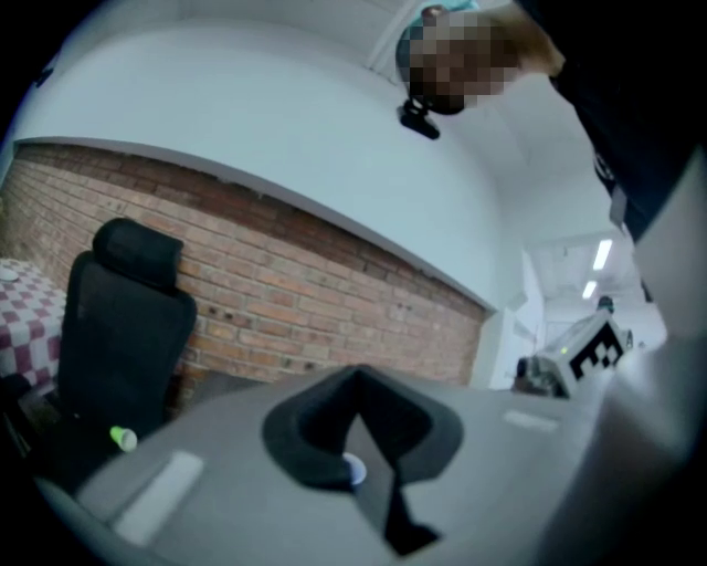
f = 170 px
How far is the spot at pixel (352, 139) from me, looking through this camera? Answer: Depth: 0.572 m.
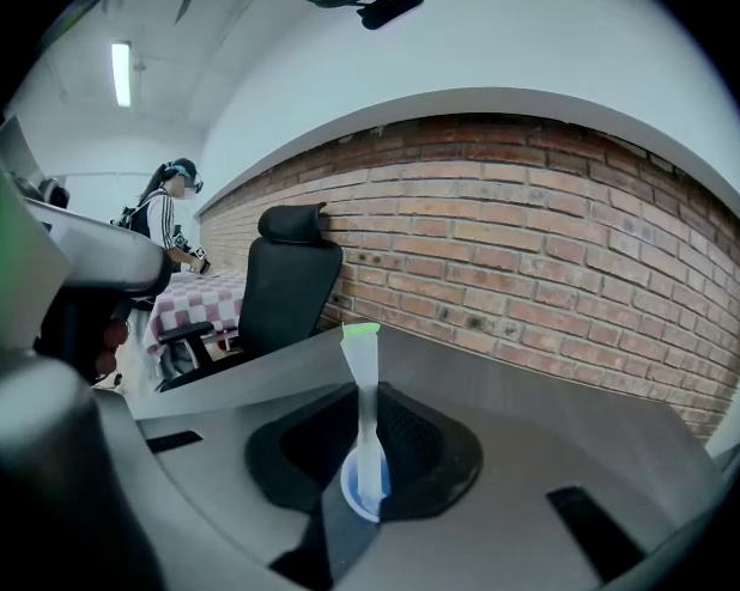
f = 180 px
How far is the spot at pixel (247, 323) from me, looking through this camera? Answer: Depth: 0.694 m.
